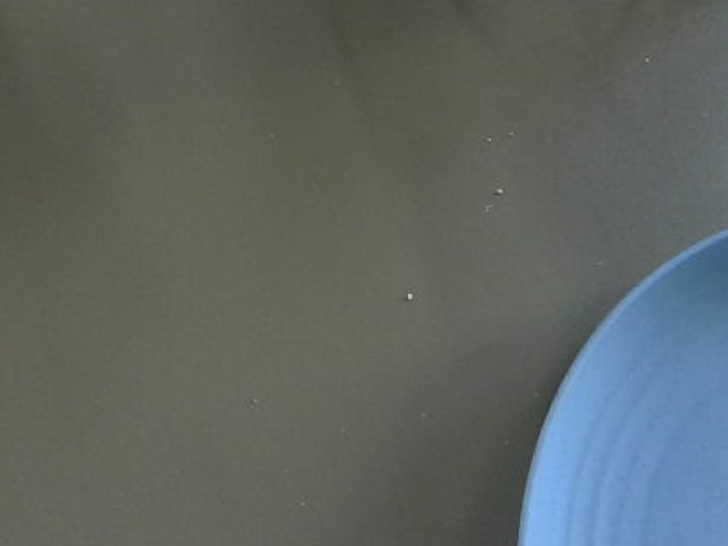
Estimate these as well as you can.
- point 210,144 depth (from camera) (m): 0.28
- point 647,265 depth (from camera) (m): 0.28
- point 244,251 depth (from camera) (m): 0.27
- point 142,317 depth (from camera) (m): 0.27
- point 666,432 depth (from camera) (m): 0.26
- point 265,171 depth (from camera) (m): 0.28
